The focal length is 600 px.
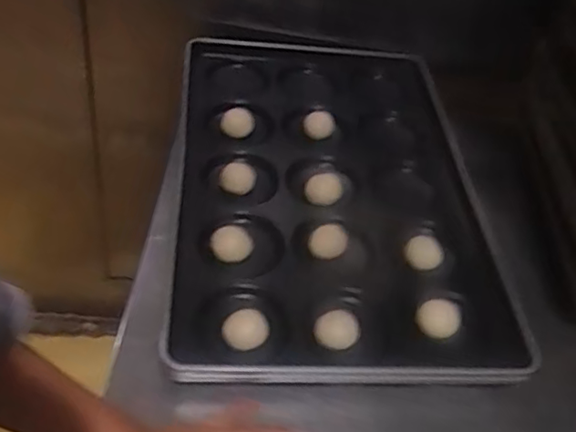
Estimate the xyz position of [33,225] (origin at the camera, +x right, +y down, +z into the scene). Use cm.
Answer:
(-45.7, 1.7, 107.0)

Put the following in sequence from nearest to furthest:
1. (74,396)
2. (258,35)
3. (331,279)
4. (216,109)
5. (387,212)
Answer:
1. (74,396)
2. (331,279)
3. (387,212)
4. (216,109)
5. (258,35)

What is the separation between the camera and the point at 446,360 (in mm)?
633

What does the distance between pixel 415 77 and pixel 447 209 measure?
283 millimetres

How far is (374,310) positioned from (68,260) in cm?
64.0

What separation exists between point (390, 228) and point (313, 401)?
252 mm

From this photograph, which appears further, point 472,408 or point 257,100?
point 257,100

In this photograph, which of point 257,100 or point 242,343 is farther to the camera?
point 257,100

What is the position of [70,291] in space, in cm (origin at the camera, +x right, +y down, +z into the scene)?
(-40.1, 13.9, 110.0)

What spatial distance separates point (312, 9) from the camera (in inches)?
49.13

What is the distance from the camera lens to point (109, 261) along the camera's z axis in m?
1.094

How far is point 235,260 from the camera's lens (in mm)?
722

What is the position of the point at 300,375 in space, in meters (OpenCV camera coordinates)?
(0.012, 0.161, 0.601)

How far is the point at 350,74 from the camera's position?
1019 millimetres

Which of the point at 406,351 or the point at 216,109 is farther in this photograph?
the point at 216,109

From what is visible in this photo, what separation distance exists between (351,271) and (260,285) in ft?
0.376

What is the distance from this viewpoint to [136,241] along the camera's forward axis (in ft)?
3.559

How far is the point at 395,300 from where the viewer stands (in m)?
0.705

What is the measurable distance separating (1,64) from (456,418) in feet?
2.845

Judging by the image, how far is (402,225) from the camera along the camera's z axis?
2.581ft

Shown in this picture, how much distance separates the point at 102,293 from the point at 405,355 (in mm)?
662

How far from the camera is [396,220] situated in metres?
0.801

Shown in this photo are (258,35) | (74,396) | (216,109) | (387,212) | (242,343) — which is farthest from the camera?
(258,35)
